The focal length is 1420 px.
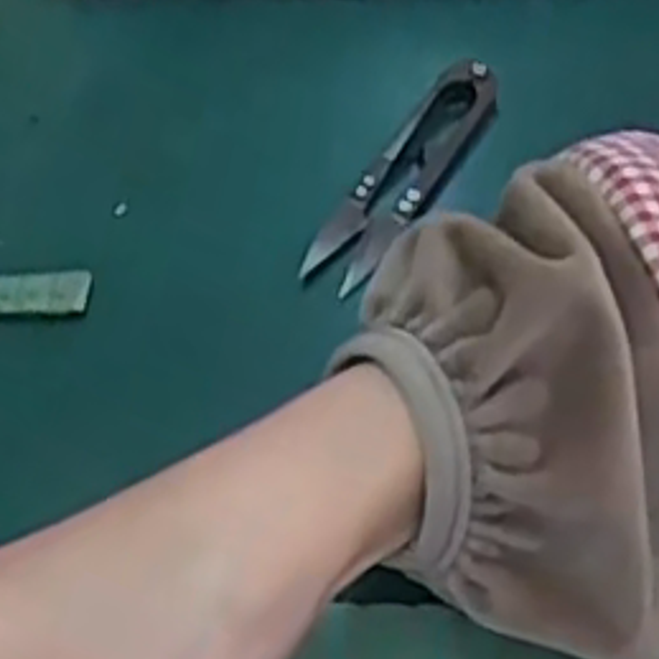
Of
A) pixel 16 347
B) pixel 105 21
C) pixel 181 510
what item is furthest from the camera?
pixel 105 21

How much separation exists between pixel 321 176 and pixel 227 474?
174 mm

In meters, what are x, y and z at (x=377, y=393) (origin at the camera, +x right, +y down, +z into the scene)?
(0.010, 0.013, 0.289)

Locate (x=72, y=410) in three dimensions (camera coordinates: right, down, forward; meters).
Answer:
(-0.072, 0.023, 0.404)

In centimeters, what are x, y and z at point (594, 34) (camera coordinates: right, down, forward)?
(9.6, -10.7, 51.2)

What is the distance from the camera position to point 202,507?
279mm

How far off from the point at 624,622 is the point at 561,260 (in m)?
0.074

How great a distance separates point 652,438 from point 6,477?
184 mm

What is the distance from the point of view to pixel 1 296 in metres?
0.419

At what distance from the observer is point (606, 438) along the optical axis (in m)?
0.280

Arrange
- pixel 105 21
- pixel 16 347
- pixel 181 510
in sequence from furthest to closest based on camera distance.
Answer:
pixel 105 21, pixel 16 347, pixel 181 510

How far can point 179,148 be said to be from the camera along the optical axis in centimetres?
44.9

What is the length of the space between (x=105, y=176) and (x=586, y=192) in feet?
0.618

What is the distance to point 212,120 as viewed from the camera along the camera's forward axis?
0.456m

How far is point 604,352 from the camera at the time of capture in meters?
0.278

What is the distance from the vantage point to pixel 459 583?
0.291m

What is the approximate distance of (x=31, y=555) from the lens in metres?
0.273

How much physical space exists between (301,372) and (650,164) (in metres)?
0.130

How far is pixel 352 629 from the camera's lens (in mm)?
340

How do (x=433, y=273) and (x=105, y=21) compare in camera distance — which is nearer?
(x=433, y=273)

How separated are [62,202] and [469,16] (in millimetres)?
161

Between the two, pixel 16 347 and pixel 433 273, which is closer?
pixel 433 273
